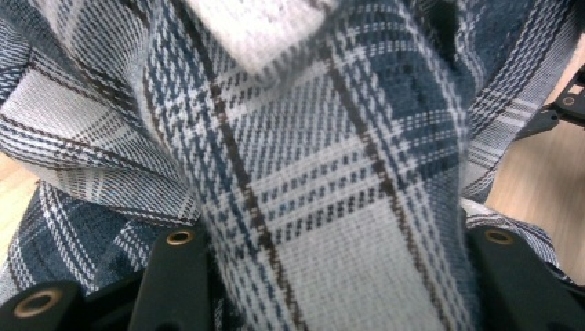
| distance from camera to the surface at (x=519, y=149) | 22 centimetres. |
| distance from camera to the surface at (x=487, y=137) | 9 centimetres. |
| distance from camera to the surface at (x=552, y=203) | 21 centimetres. |
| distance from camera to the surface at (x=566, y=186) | 22 centimetres. |
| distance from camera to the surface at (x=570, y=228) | 21 centimetres. |
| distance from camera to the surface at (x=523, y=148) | 22 centimetres. |
